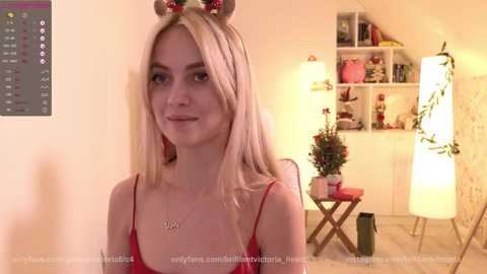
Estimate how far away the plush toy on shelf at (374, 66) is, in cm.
421.9
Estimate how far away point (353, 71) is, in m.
4.17
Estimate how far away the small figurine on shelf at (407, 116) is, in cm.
427.7
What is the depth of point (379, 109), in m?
4.29
